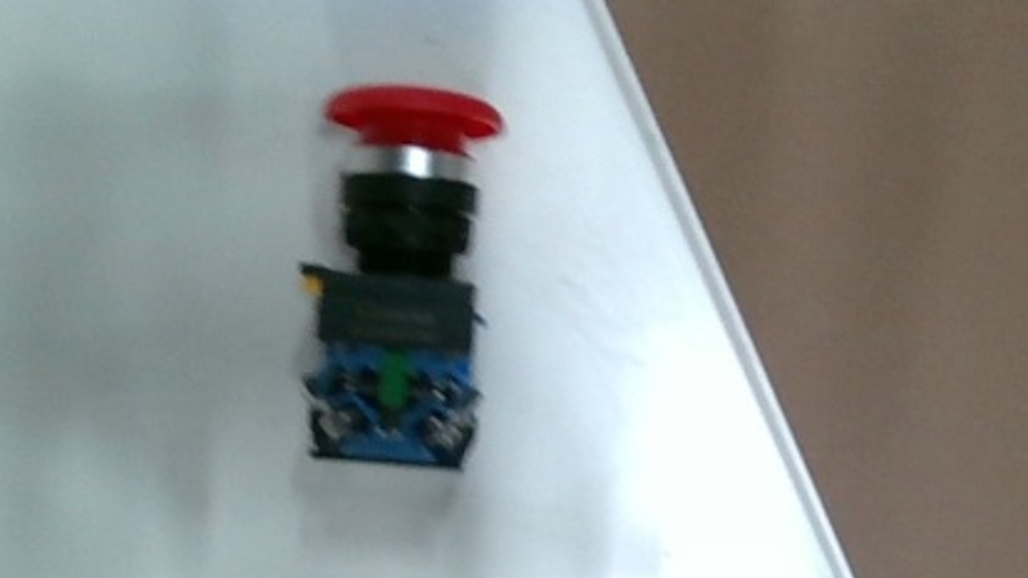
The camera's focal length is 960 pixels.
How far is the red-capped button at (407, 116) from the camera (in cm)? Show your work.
True size ≈ 3.8 cm
Edges: (326, 109), (501, 126)
Size in pixels = √((501 - 326)² + (126 - 109)²) = 176 px
Distance = focal length · true size / size in pixels = 960 · 3.8 / 176 = 20.7 cm
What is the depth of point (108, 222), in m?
0.233
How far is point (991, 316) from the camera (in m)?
0.373
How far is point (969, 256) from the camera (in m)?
0.372
